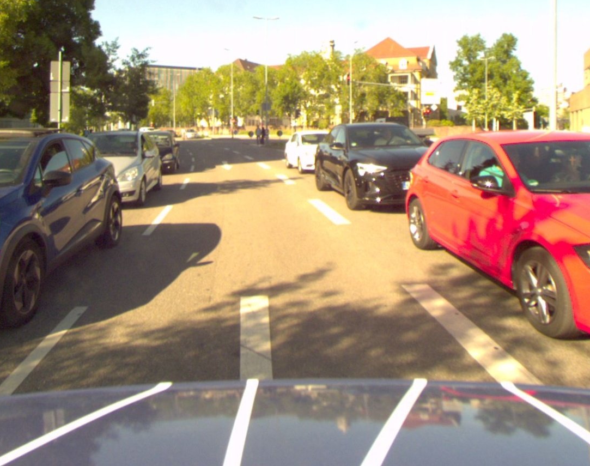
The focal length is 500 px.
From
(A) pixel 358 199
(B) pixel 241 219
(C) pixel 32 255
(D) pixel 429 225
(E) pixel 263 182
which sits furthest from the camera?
(E) pixel 263 182

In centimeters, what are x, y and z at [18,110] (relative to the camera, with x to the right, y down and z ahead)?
(-2249, -963, 3713)

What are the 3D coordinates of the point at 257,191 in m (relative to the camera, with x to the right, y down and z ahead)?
(-1.07, -1.10, 13.06)

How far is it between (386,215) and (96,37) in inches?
1060

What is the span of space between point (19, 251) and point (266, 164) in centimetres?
1847

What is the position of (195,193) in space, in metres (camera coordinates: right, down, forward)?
(-2.70, -1.05, 13.00)

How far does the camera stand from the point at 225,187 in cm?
1418

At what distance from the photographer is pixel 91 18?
27.9 meters

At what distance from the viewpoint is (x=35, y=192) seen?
14.6 feet

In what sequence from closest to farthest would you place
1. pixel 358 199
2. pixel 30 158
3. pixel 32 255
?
1. pixel 32 255
2. pixel 30 158
3. pixel 358 199

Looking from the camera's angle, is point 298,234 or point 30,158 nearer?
point 30,158

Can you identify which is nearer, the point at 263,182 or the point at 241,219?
the point at 241,219

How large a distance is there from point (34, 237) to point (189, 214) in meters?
5.71

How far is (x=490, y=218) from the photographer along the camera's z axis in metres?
4.42

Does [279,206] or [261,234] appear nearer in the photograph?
[261,234]

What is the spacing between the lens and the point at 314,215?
377 inches

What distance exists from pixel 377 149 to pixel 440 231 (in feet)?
18.1

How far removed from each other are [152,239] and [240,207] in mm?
3141

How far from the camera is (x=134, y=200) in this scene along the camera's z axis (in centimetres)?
967

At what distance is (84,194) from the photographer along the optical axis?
547 cm

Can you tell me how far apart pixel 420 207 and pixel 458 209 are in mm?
1076

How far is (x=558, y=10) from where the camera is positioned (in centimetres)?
1365

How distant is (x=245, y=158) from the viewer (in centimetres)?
2617
